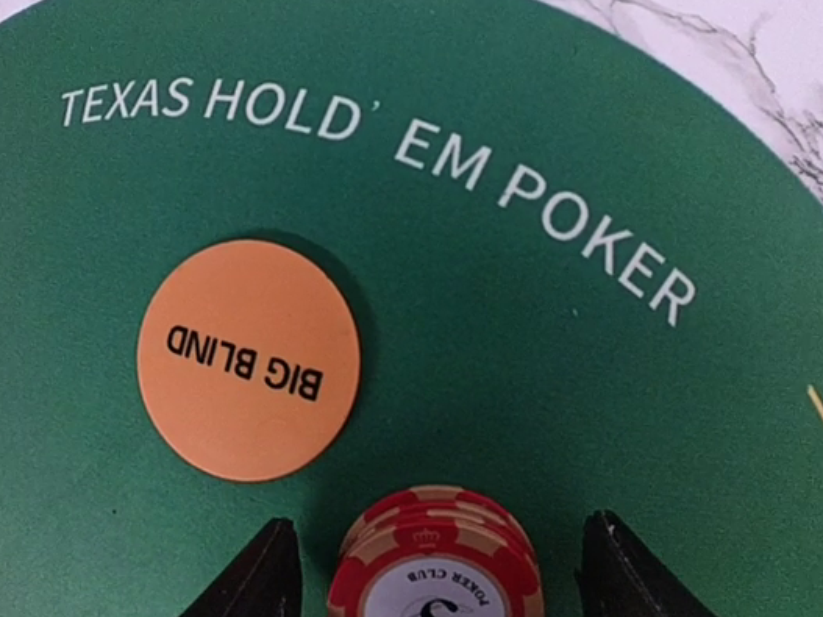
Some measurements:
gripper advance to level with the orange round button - 26 mm
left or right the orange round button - left
